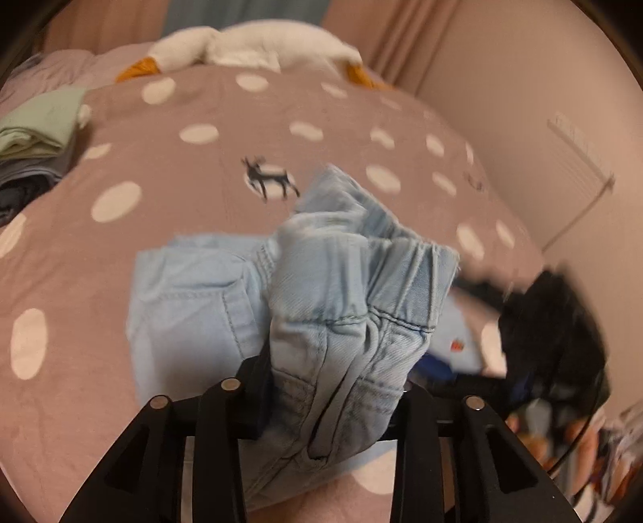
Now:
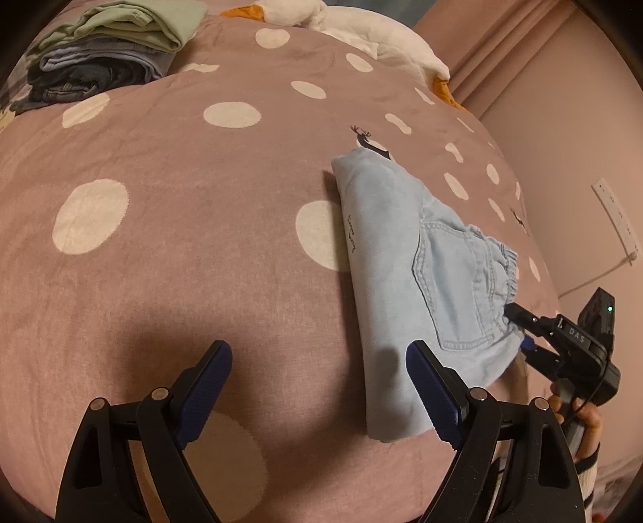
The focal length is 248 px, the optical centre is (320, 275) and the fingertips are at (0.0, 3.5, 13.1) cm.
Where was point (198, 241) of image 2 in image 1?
[94, 352]
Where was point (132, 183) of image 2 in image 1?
[46, 308]
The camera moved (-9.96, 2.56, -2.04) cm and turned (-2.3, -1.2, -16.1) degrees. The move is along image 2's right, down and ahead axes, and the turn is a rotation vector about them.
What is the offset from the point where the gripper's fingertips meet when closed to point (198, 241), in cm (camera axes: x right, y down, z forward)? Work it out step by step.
In image 1: (94, 352)
Lens distortion: too large to triangulate
Estimated depth ≈ 14.7 cm
Right of the camera ≈ -8.0 cm
Down from the camera ≈ -2.2 cm
From the fingertips = (right, down, depth) - fingertips = (-8.0, -2.2, 14.7) - (0.0, 3.5, 13.1) = (-8.0, -5.7, 1.6) cm
Would closing now pinch that exact spot? no
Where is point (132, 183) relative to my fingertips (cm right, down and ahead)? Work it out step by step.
In image 1: (46, 308)
Lens distortion: too large to triangulate
Estimated depth ≈ 14.0 cm
Right of the camera ≈ -14.4 cm
Down from the camera ≈ -7.1 cm
From the fingertips = (right, down, depth) - fingertips = (-14.4, -7.1, 14.0) - (0.0, 3.5, 13.1) = (-14.4, -10.6, 0.9) cm
Would closing now pinch that exact spot? no
